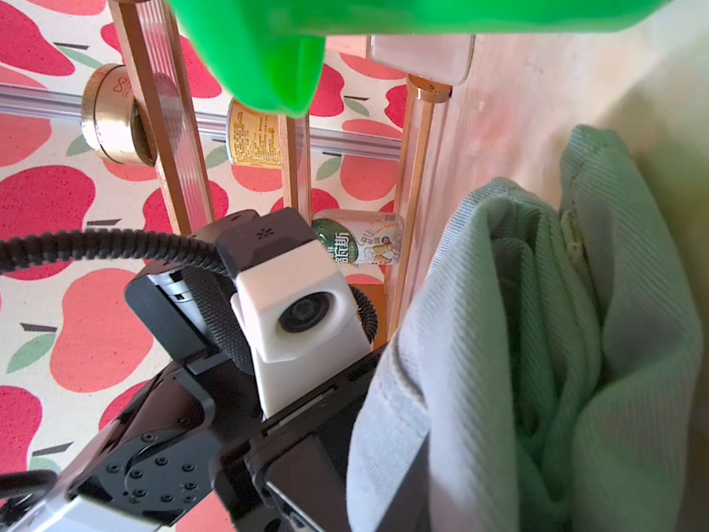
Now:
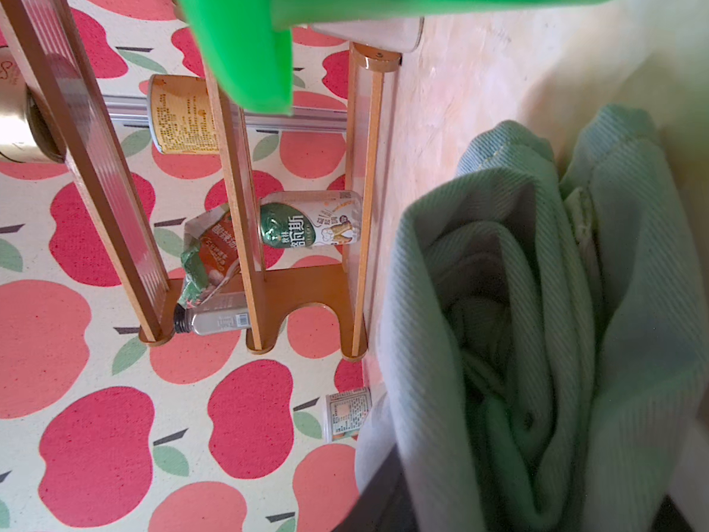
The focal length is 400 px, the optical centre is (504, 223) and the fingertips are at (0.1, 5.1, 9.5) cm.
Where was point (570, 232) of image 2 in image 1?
[563, 250]
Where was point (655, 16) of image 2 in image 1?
[676, 45]
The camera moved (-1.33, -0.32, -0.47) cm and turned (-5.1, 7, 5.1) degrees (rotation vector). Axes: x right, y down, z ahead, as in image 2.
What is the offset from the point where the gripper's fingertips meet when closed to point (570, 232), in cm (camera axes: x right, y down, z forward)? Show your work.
Match in image 1: (563, 250)
Lens distortion: small
With the camera's turn undone = (563, 250) rotated by (5.1, -7, -5.1) degrees = (514, 211)
Shift in x = 514 - 570 = -56 px
Pixels from centre = 514 - 504 = 10 px
Depth = (focal length * move right - pixels from centre * move ahead) / shift = (400 * (-1.33) - 10 * (-0.47)) / (-56) = (-532 - (-4.7)) / (-56) = -527.3 / (-56) = 9.4 cm
Right of the camera = (x - centre x) * depth / focal length = (570 - 504) * 9.4 / 400 = 1.6 cm
Down from the camera = (y - centre y) * depth / focal length = (232 - 223) * 9.4 / 400 = 0.2 cm
From the fingertips = (right, down, depth) - fingertips = (1.6, 0.2, 9.4) - (0.1, 5.1, 9.5) = (1.5, -4.9, -0.1) cm
Between the fingers? no
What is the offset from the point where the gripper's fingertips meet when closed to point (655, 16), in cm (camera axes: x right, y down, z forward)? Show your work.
Match in image 1: (676, 45)
Lens distortion: small
With the camera's turn undone = (676, 45) rotated by (5.1, -7, -5.1) degrees = (609, -4)
Shift in x = 609 - 655 = -46 px
Pixels from centre = 609 - 504 = 105 px
Depth = (focal length * move right - pixels from centre * move ahead) / shift = (400 * (-1.33) - 105 * (-0.47)) / (-46) = (-532 - (-49.35)) / (-46) = -482.65 / (-46) = 10.5 cm
Right of the camera: about 4.0 cm
Down from the camera: about -5.0 cm
From the fingertips = (right, down, depth) - fingertips = (4.0, -5.0, 10.5) - (0.1, 5.1, 9.5) = (3.9, -10.1, 1.0) cm
Between the fingers? no
